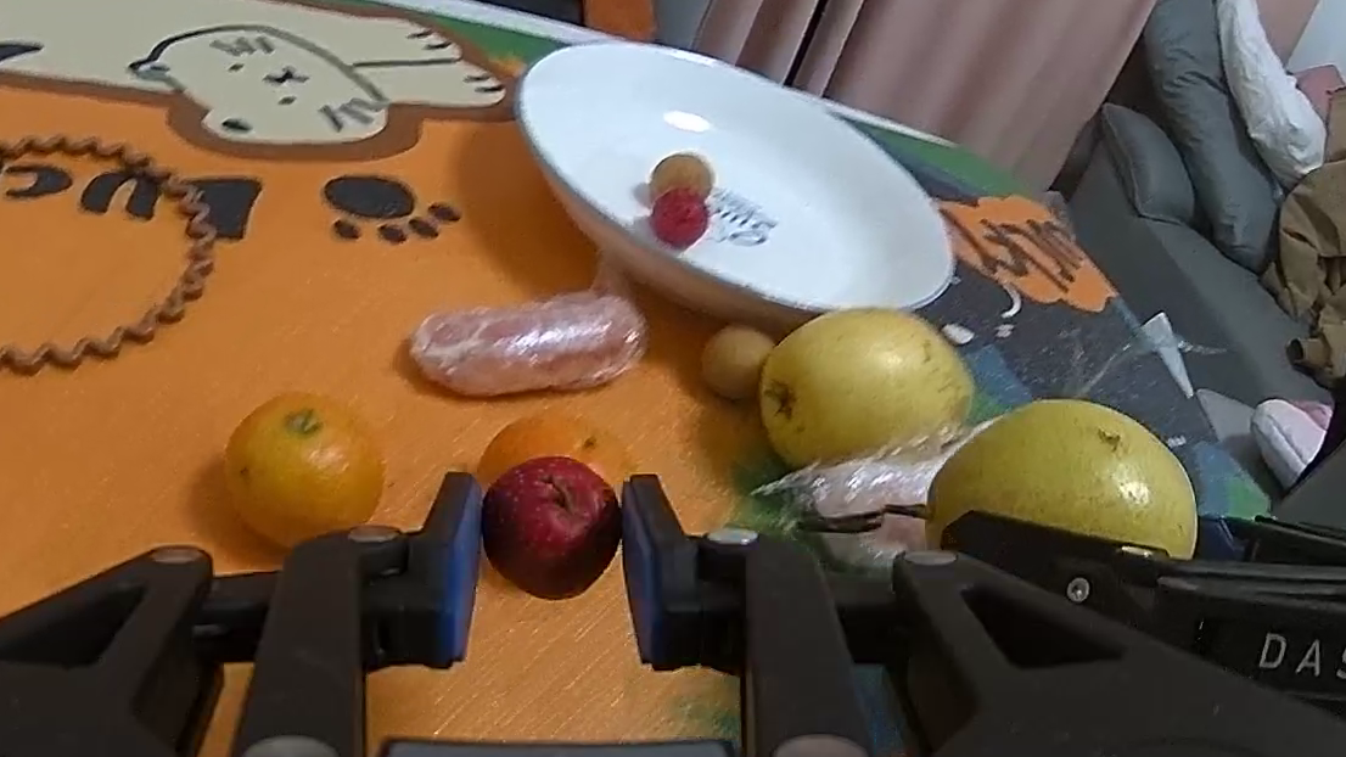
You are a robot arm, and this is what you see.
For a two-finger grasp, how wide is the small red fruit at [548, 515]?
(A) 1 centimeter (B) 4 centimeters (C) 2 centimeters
C
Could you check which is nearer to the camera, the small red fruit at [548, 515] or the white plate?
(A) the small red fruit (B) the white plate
A
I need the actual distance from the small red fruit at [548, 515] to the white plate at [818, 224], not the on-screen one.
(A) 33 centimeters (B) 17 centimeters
A
